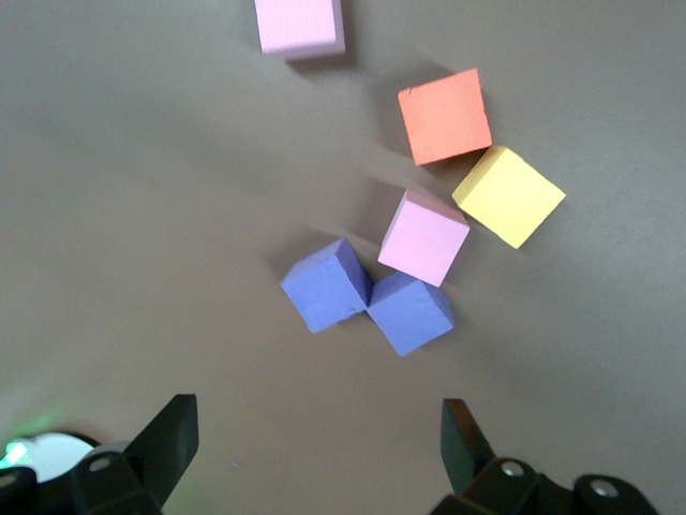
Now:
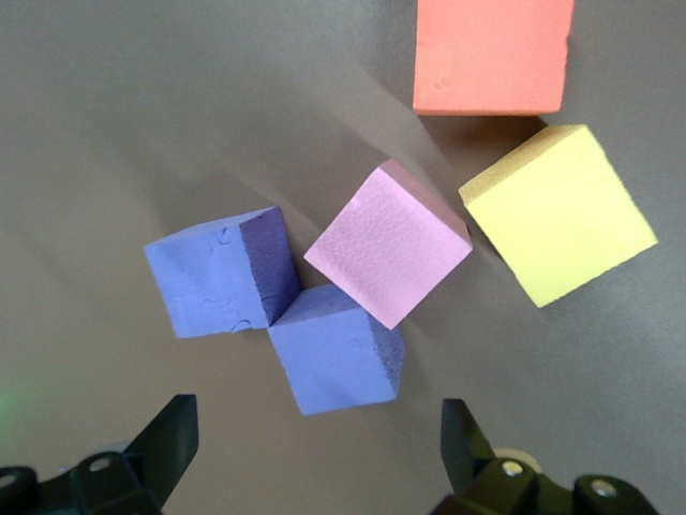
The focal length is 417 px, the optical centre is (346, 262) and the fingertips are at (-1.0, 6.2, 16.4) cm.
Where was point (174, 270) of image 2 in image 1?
[302, 293]
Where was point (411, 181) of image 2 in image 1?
[423, 200]
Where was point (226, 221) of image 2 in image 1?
[320, 255]
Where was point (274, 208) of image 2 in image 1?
[344, 239]
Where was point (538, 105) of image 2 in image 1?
[480, 145]
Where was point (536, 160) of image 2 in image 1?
[489, 171]
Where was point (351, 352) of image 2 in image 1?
[419, 308]
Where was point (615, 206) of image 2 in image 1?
[537, 183]
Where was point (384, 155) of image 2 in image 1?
[401, 188]
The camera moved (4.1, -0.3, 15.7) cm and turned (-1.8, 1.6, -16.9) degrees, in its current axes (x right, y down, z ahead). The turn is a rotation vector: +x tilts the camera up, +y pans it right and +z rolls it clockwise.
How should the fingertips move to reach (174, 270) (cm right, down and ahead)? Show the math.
Same point in image 1: (302, 293)
Lens distortion: small
With the camera's turn undone = (302, 293) rotated by (1.8, -1.6, 16.9) degrees = (285, 264)
Parallax in x = 285 - 174 = 111 px
Pixels from centre = 285 - 346 = -61 px
Depth = (focal length * move right - pixels from centre * move ahead) / parallax = (417 * 4.1 - (-61) * 15.7) / 111 = (1709.7 - (-957.7)) / 111 = 2667.4 / 111 = 24.0 cm
Right of the camera = (x - centre x) * depth / focal length = (174 - 346) * 24.0 / 417 = -9.9 cm
Down from the camera = (y - centre y) * depth / focal length = (270 - 262) * 24.0 / 417 = 0.5 cm
From the fingertips = (right, down, depth) - fingertips = (-9.9, 0.5, 24.0) - (-1.0, 6.2, 16.4) = (-8.9, -5.7, 7.6) cm
Between the fingers? no
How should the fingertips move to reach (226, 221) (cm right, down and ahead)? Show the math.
Same point in image 1: (320, 255)
Lens distortion: small
With the camera's turn undone = (320, 255) rotated by (1.8, -1.6, 16.9) degrees = (314, 233)
Parallax in x = 314 - 226 = 88 px
Pixels from centre = 314 - 346 = -32 px
Depth = (focal length * move right - pixels from centre * move ahead) / parallax = (417 * 4.1 - (-32) * 15.7) / 88 = (1709.7 - (-502.4)) / 88 = 2212.1 / 88 = 25.1 cm
Right of the camera = (x - centre x) * depth / focal length = (226 - 346) * 25.1 / 417 = -7.2 cm
Down from the camera = (y - centre y) * depth / focal length = (221 - 262) * 25.1 / 417 = -2.5 cm
From the fingertips = (right, down, depth) - fingertips = (-7.2, -2.5, 25.1) - (-1.0, 6.2, 16.4) = (-6.2, -8.7, 8.7) cm
Between the fingers? no
